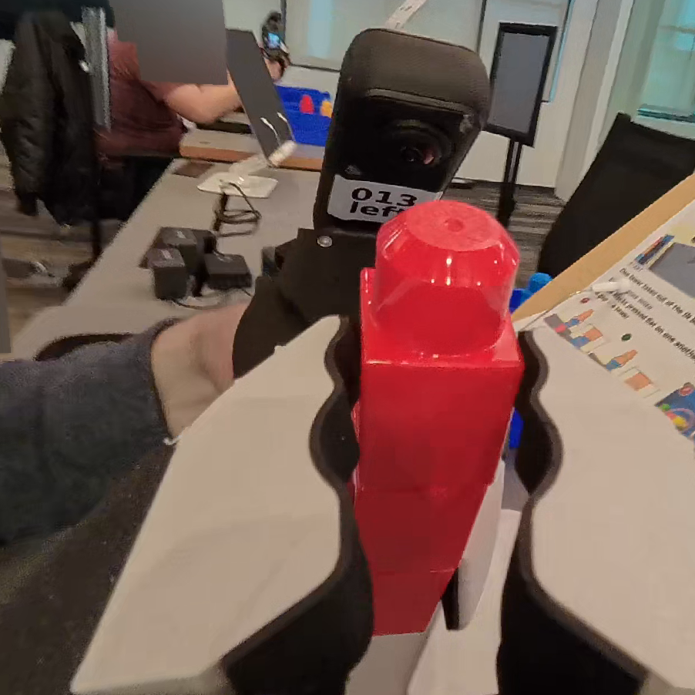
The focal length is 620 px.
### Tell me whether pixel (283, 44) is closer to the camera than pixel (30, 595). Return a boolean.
false

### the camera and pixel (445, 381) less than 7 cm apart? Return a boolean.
false

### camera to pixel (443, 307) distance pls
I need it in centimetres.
10.9 cm from the camera.

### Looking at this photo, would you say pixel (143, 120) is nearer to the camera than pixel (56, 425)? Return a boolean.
false

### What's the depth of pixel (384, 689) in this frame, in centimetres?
It's about 37.4 cm away.

